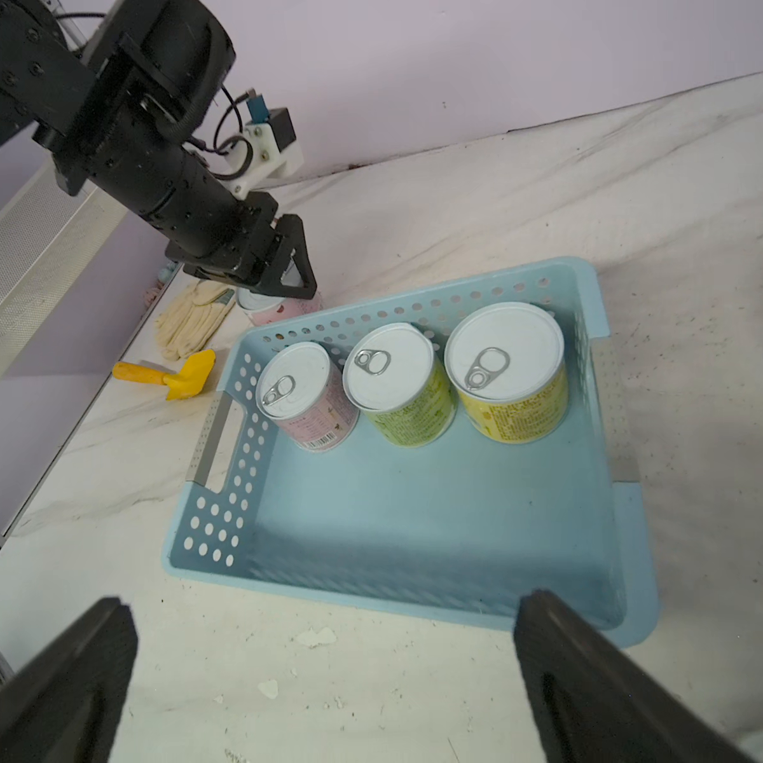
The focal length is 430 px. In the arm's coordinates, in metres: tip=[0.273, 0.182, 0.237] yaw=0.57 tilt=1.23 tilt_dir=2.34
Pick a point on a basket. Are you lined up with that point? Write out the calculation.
Basket: at (409, 503)
Where the gripper would land if it went straight down: (509, 712)
Gap right in the image: about -0.040 m
Gap up in the image: about 0.122 m
Image right, in the arm's axes = (cos(yaw), sin(yaw)) = (cos(0.57), sin(0.57)) = (0.842, 0.540)
Image up, in the arm's axes = (-sin(yaw), cos(yaw)) = (-0.540, 0.842)
Move = gap right * image right + gap up * image up = -0.040 * (0.842, 0.540) + 0.122 * (-0.540, 0.842) = (-0.100, 0.081) m
Target = tip + move = (0.273, 0.182) + (-0.100, 0.081) = (0.173, 0.263) m
Length of the move = sqrt((-0.100)^2 + 0.081^2) = 0.129 m
Lined up (within 0.02 m)? 0.129 >= 0.02, so no
